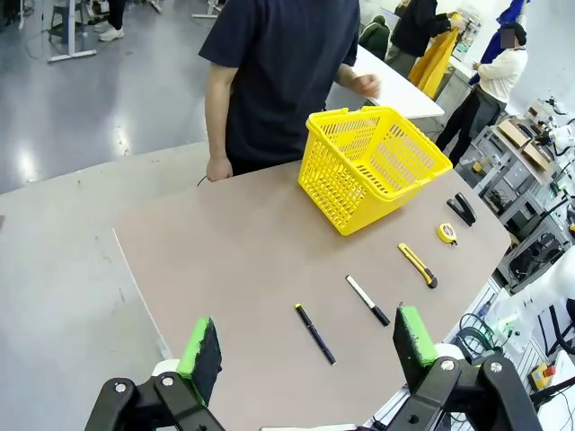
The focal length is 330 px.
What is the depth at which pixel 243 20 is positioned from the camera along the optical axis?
0.671m

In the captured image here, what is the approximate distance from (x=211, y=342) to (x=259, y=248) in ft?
1.738

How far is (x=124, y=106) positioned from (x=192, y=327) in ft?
7.156

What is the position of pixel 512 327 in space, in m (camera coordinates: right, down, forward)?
(0.772, 0.374, 0.882)

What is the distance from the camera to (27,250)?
1.252 meters

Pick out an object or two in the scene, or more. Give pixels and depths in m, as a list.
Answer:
- thin black pen (315, 333): 0.577 m
- round yellow tape measure (447, 233): 0.880 m
- white marker (367, 300): 0.662 m
- utility knife (417, 264): 0.775 m
- black stapler (462, 208): 1.001 m
- yellow basket (373, 166): 0.948 m

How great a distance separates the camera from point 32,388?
3.002 ft

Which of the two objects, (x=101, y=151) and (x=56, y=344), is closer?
(x=56, y=344)

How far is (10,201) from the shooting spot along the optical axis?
1.350m

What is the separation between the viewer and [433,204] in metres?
0.974

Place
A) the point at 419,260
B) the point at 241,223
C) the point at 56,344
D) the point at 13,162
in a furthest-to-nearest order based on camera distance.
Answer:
the point at 13,162
the point at 56,344
the point at 419,260
the point at 241,223

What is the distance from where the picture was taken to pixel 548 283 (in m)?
0.771

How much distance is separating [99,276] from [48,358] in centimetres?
47.4

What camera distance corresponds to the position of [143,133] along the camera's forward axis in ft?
6.635

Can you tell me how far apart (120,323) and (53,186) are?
36.30 inches

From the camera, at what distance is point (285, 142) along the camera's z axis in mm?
962

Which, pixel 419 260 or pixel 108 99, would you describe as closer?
pixel 419 260

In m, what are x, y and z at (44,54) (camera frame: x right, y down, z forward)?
(-2.360, -1.596, 2.239)
